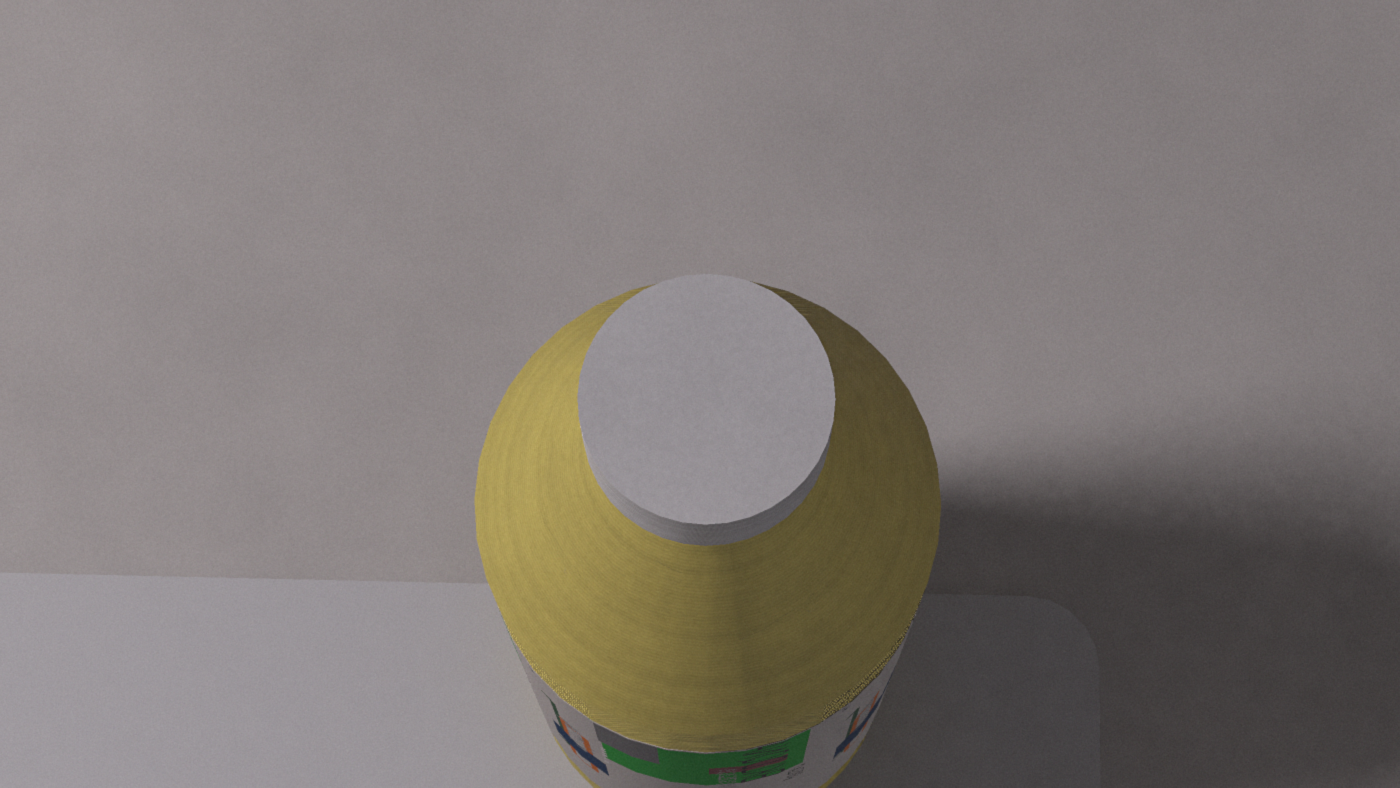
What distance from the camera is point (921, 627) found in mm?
535

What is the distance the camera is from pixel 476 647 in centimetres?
53.4

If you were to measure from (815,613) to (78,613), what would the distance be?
0.202 m

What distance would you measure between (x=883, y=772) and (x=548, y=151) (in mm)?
132

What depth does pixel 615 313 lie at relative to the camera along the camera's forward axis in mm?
346

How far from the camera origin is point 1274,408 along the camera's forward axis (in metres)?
0.545

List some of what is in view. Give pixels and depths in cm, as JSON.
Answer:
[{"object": "bottle", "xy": [708, 534], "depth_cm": 34.6}]

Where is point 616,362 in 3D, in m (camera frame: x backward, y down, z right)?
(-0.345, -0.004, -0.010)

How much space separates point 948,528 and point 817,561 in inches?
6.68

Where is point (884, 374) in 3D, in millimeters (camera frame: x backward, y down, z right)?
(-400, -3, 25)

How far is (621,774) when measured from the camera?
46.7 centimetres

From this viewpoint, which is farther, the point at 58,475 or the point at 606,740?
the point at 58,475

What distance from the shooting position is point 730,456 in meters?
0.342

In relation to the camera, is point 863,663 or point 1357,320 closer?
point 863,663

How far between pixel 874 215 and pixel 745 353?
0.213m

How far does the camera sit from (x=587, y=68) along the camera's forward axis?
0.561 metres

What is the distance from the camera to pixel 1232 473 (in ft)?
1.778

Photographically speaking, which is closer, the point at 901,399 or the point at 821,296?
the point at 901,399
